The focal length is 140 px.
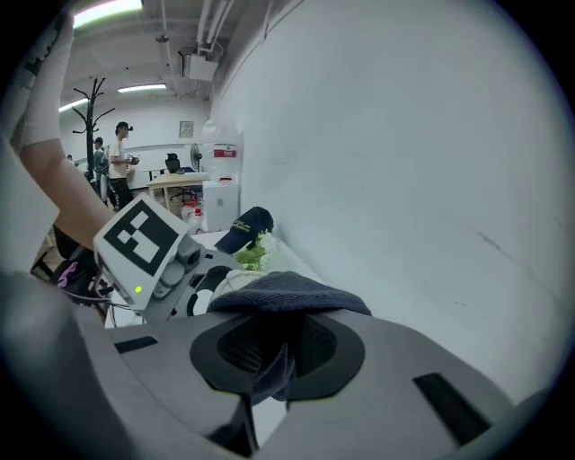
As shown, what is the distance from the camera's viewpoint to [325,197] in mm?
401

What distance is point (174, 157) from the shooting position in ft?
7.995

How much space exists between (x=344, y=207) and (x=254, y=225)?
313 millimetres

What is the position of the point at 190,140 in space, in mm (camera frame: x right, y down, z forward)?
(-2990, -2762, 3283)

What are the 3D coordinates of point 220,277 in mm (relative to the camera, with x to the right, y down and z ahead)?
(-96, 70, 180)

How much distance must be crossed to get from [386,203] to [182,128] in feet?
17.243

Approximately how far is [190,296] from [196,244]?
0.057 meters

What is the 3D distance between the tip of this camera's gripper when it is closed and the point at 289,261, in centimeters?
35.7

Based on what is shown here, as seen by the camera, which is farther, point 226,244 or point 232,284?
point 226,244

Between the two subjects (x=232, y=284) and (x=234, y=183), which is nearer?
(x=232, y=284)

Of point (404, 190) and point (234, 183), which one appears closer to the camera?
point (404, 190)

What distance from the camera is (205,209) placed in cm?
103.0

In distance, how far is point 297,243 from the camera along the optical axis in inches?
21.21

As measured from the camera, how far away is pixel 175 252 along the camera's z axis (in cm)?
10.7

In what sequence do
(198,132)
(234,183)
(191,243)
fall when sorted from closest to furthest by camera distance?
(191,243)
(234,183)
(198,132)

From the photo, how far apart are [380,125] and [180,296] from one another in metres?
0.467

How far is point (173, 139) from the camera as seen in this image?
2.976m

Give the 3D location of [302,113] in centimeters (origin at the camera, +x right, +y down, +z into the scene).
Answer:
(5.9, -43.3, 41.9)

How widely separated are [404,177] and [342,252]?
0.245 meters

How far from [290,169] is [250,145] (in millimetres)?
527

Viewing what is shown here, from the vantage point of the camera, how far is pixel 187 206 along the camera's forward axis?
135.6 centimetres

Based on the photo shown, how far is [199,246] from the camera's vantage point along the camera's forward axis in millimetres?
133

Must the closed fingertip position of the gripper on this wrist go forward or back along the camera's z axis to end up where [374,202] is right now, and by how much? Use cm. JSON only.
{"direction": "forward", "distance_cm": 17.7}

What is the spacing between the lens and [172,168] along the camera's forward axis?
2.364 meters

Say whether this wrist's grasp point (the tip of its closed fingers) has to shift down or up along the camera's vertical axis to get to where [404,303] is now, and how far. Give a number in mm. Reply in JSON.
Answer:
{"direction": "down", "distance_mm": 118}

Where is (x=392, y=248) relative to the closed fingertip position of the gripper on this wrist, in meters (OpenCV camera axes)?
(0.244, -0.009, 0.152)

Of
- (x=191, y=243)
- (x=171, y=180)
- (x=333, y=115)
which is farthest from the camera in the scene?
(x=171, y=180)
